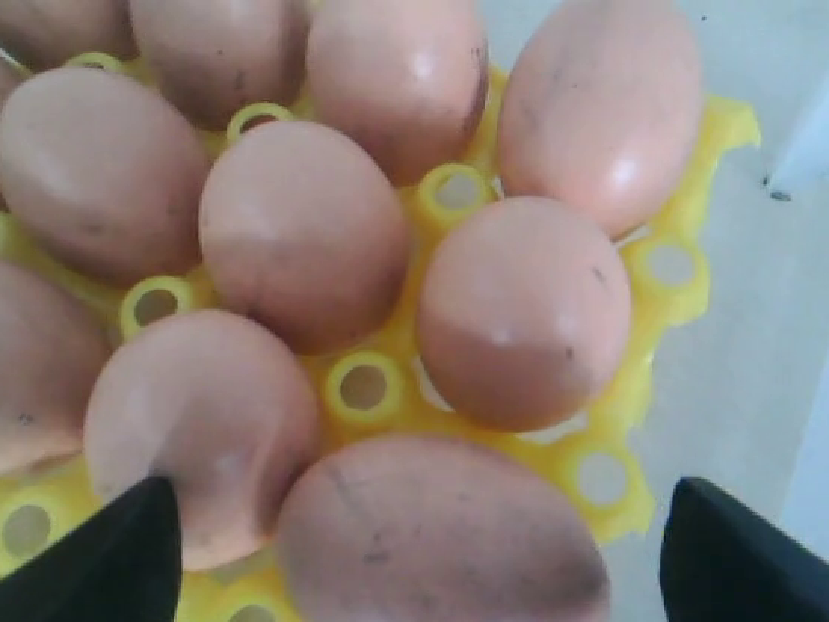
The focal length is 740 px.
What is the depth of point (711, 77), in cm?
22.8
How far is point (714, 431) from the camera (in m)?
0.184
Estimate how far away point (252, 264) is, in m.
0.140
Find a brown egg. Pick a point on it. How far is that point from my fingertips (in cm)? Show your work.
Where the fingertips would meet: pixel (426, 527), depth ≈ 12.0 cm
Brown egg: pixel (604, 94), depth ≈ 14.7 cm
Forward = object depth − fingertip depth = 14.7 − 12.0 = 2.7 cm
Right of the fingertips ≈ 3.5 cm
Down from the fingertips ≈ -7.8 cm
Straight-line distance = √(forward² + right² + down²) = √(2.7² + 3.5² + (-7.8)²) = 9.0 cm
